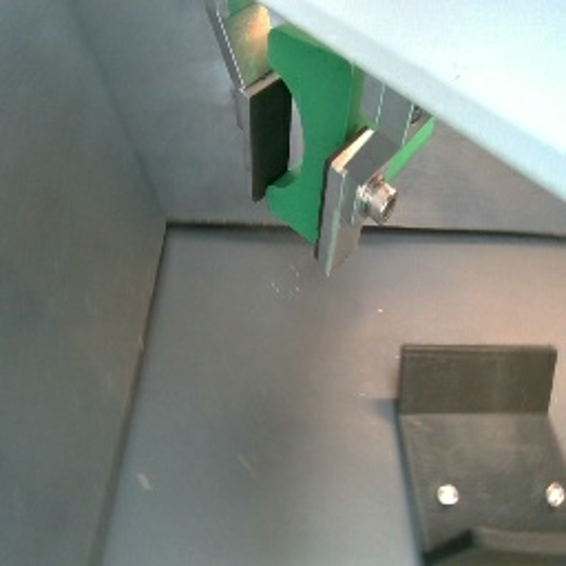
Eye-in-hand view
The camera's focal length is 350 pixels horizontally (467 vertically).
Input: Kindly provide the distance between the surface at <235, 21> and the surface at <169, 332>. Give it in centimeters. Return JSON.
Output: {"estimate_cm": 22}
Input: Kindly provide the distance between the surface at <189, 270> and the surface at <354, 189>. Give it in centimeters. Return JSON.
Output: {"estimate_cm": 25}
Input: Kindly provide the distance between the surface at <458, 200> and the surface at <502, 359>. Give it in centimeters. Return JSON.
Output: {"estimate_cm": 14}
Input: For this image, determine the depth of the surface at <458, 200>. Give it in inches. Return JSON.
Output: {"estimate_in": 14}
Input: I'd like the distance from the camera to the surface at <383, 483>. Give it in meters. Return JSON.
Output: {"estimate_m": 0.25}
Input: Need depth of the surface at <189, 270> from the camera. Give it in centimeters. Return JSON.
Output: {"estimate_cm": 33}
